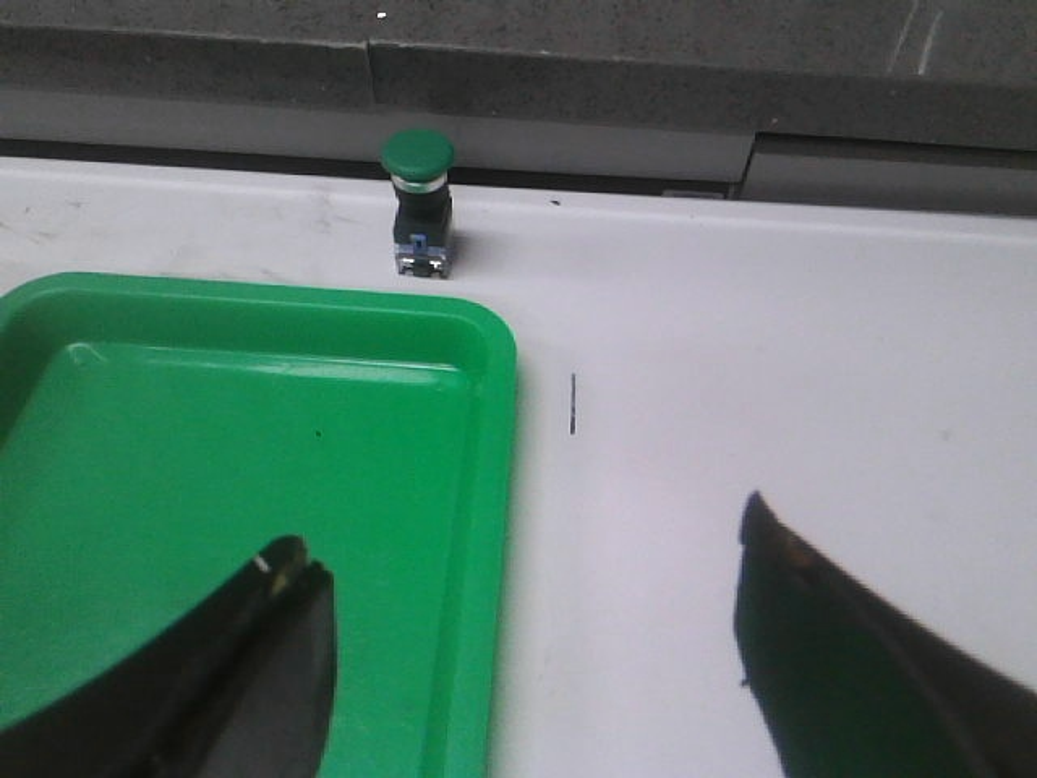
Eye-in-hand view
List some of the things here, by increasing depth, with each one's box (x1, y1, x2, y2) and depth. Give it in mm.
- green plastic tray: [0, 274, 515, 778], 383 mm
- green push button switch: [381, 130, 454, 183], 408 mm

